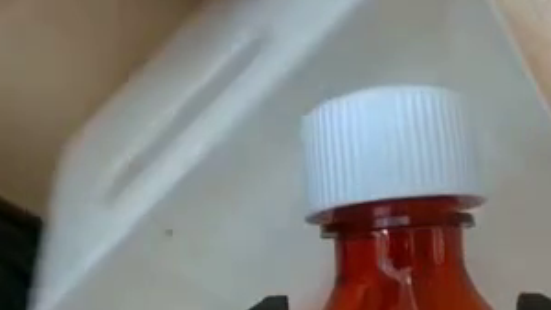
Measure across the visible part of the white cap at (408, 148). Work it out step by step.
Actual size ≈ 2.7 cm
Edge pixels: (303, 159), (476, 141)
Size in pixels = √((476 - 303)² + (159 - 141)²) = 174 px
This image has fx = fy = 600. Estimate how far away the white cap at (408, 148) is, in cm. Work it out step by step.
Depth = focal length · actual size / size in pixels = 600 · 2.7 / 174 = 9.3 cm
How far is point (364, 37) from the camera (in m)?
0.122
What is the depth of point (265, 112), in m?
0.124
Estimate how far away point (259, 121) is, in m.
0.124
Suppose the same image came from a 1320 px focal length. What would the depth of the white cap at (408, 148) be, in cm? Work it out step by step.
Depth = focal length · actual size / size in pixels = 1320 · 2.7 / 174 = 20.5 cm
